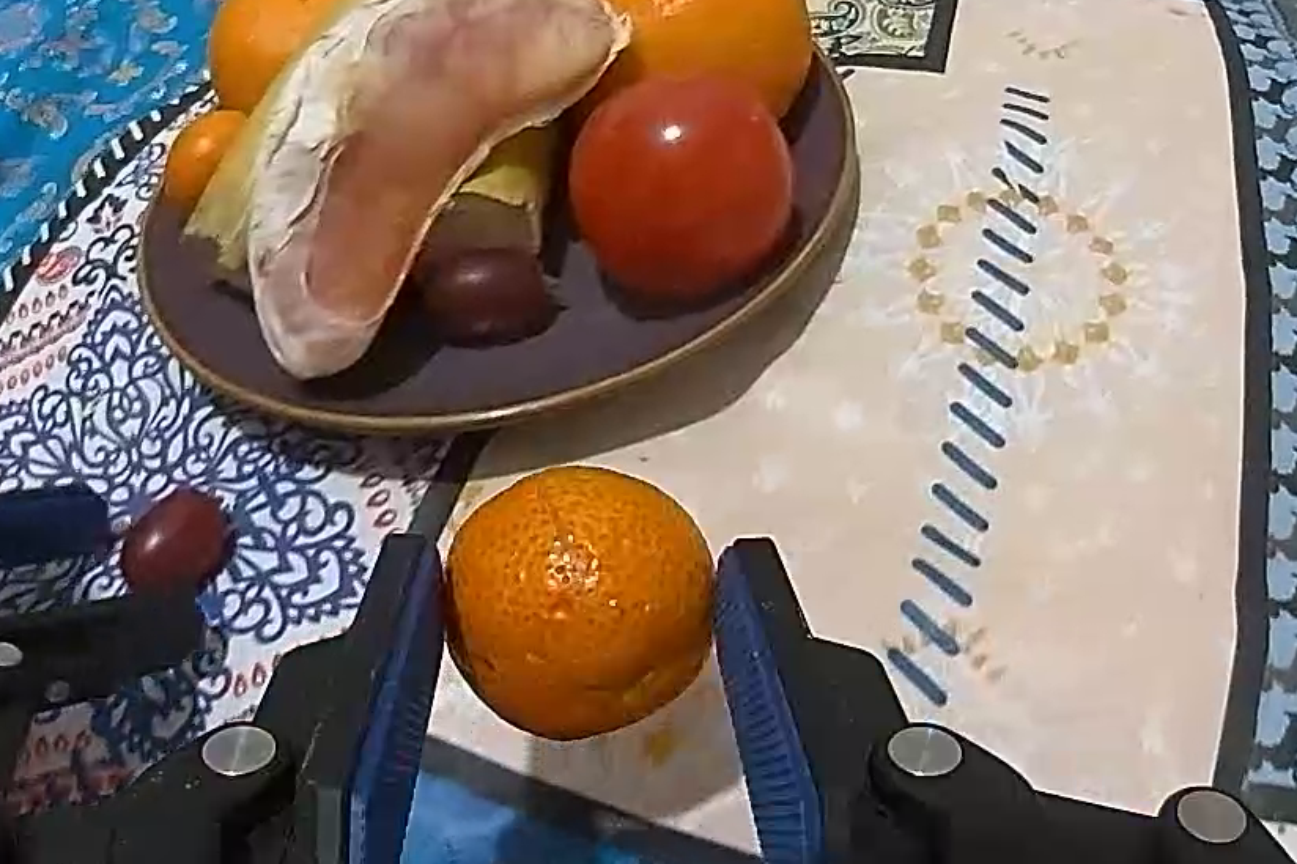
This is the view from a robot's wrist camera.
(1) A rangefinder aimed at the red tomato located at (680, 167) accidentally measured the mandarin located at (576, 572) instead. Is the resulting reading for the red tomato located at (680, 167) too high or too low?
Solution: too low
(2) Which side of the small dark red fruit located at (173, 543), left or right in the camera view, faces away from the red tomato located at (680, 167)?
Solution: left
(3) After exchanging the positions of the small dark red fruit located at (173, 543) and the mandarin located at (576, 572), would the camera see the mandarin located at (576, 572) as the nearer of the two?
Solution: no
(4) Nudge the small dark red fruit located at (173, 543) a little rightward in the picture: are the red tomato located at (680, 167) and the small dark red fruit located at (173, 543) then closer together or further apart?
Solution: closer together
